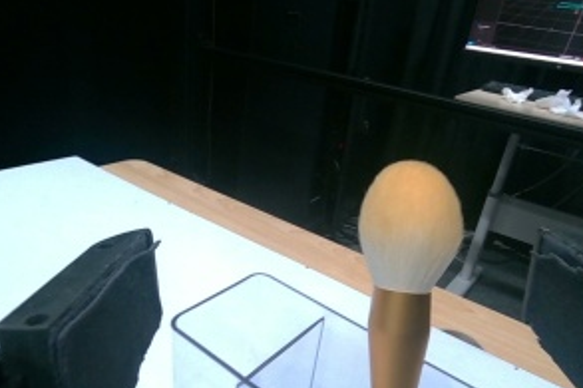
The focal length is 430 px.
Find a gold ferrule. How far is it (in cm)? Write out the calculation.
Pixel: (400, 311)
Endpoints: (371, 347), (424, 347)
Size in the image = 424 - 371 = 53 px
True size ~ 2.0 cm
Depth = focal length * true size / size in the image = 430 * 2.0 / 53 = 16.2 cm
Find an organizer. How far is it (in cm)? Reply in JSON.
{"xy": [271, 365], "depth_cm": 18.4}
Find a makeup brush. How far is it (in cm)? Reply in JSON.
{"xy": [408, 221], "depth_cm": 15.6}
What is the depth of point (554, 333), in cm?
8.8
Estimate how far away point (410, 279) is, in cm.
16.1
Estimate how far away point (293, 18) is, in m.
1.46
